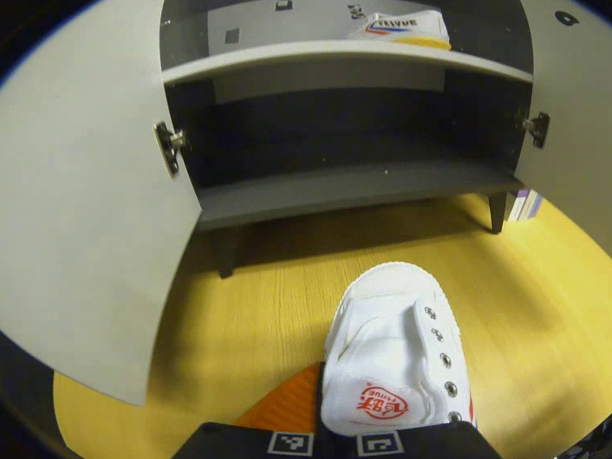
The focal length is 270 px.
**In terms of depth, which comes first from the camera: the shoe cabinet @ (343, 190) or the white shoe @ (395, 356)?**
The white shoe.

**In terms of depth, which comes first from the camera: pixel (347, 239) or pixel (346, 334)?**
Pixel (346, 334).

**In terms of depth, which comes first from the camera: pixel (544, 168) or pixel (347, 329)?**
Pixel (347, 329).

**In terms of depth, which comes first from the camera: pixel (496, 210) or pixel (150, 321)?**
Pixel (150, 321).

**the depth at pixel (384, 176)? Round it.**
Approx. 13 inches.

